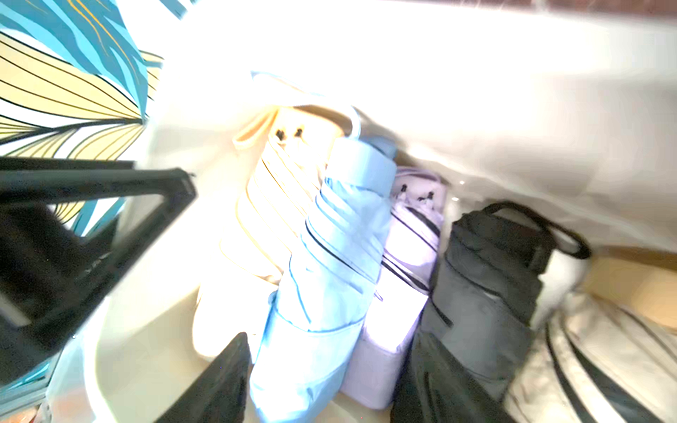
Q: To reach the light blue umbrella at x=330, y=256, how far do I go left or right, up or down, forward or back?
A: left 0 centimeters, up 1 centimeter and forward 4 centimeters
